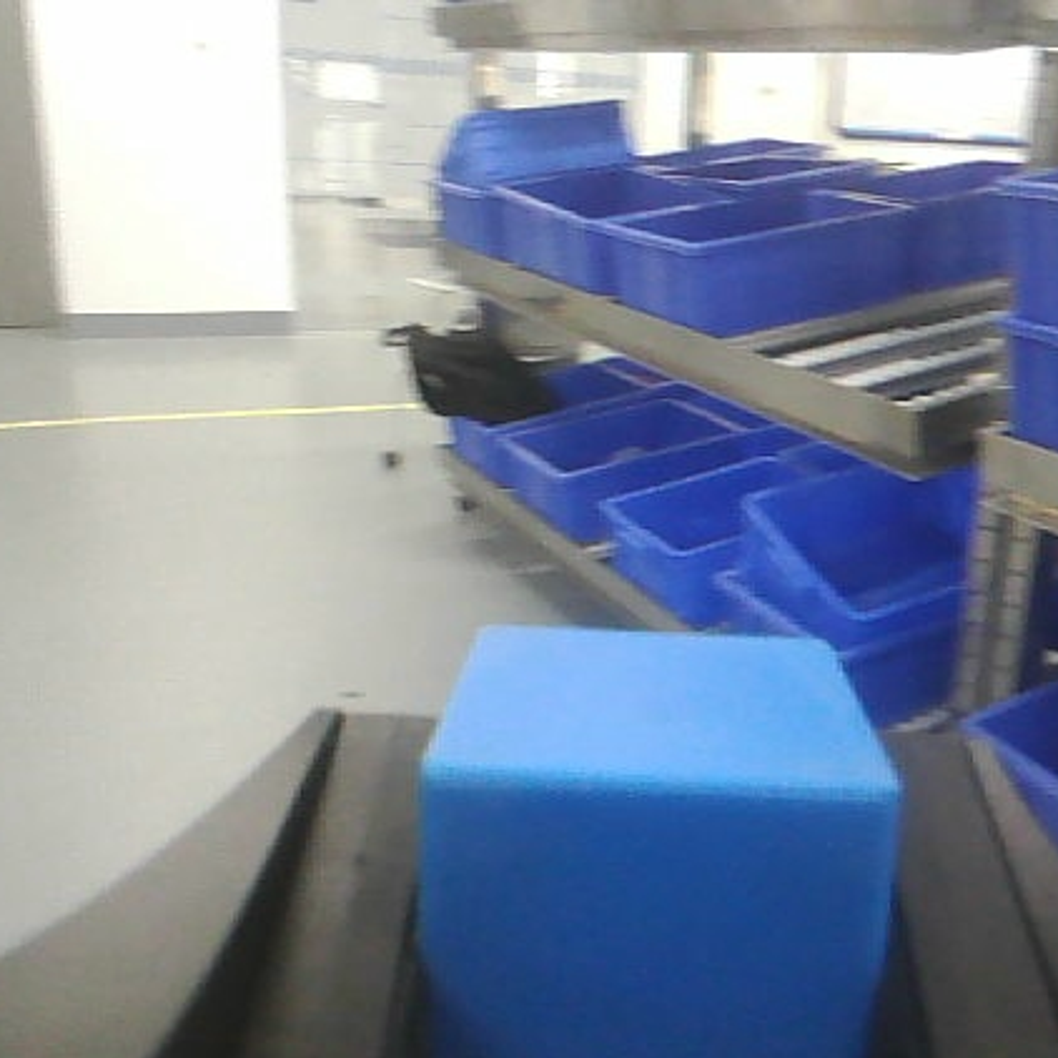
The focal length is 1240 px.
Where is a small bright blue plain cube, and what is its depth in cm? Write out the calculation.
Location: (655, 891)
Endpoints: (422, 904), (888, 912)
Span in the image = √((888 - 422)² + (912 - 904)²) = 466 px
Physical span ≈ 3.3 cm
Depth = focal length · physical span / span in the image = 1240 · 3.3 / 466 = 8.8 cm
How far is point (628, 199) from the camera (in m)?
3.25
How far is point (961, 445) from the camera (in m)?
1.48
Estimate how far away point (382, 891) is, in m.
0.09
